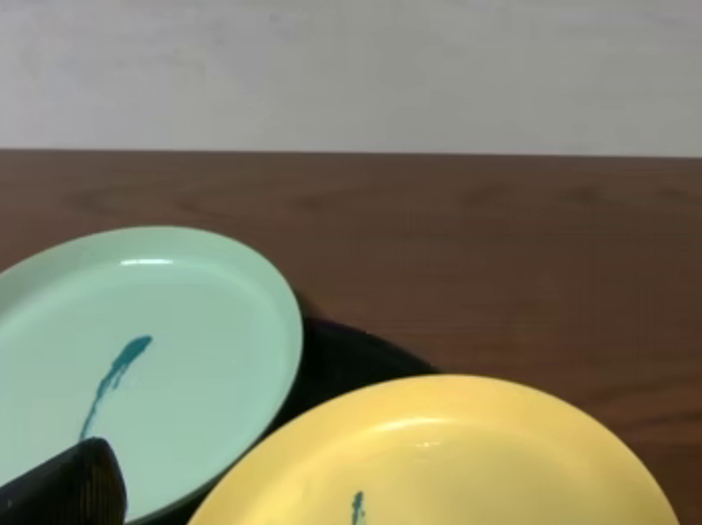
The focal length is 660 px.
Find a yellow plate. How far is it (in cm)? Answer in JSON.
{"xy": [445, 493], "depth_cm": 26.6}
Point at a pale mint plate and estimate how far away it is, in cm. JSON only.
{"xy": [123, 342], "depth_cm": 33.7}
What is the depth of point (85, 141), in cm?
62.9
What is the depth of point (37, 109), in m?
0.615
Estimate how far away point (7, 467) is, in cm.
28.1
